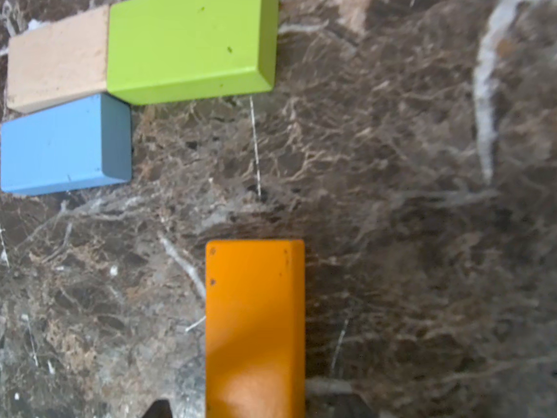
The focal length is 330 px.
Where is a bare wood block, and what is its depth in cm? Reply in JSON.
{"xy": [58, 56], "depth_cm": 13.0}
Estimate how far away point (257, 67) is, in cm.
9.6
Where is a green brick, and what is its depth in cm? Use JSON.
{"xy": [191, 36], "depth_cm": 10.4}
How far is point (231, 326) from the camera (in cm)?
9.7
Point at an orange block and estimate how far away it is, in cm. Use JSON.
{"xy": [256, 304], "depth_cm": 9.4}
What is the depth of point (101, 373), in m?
0.137
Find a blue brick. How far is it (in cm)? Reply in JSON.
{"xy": [64, 146], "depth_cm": 12.6}
